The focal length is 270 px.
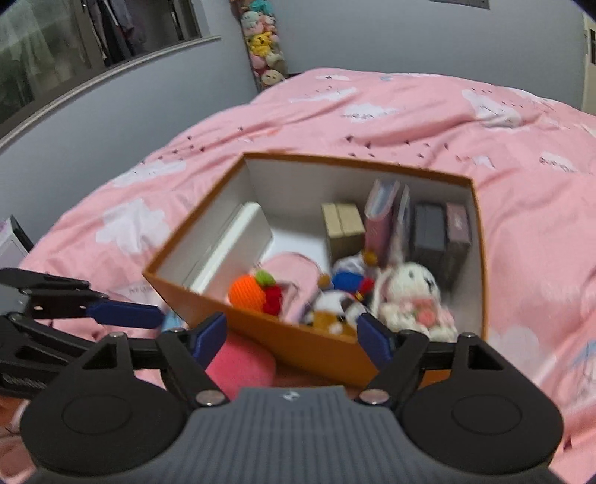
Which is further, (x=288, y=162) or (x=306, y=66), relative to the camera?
(x=306, y=66)

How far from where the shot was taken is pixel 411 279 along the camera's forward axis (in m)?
0.248

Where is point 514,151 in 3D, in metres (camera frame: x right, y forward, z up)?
(0.499, 0.449, 0.220)

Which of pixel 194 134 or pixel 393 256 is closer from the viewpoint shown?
pixel 393 256

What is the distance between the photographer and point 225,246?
1.075ft

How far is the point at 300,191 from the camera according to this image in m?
0.374

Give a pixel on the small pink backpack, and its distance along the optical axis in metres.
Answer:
[294, 268], 0.320 metres

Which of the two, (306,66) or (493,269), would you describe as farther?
(306,66)

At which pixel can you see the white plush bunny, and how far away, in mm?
[411, 293], 239 mm

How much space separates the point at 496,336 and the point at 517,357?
0.110 feet

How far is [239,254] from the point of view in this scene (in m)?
0.342

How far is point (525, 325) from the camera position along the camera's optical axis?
0.633ft

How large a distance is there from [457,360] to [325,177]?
0.296m

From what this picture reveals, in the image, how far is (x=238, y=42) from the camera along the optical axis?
1.740 metres

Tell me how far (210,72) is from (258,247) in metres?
1.839

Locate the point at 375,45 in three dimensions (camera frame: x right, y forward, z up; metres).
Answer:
(0.591, 1.536, 1.465)

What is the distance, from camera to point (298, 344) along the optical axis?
0.203m

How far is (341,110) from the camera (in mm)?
671

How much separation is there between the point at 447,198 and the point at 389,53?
1905 millimetres
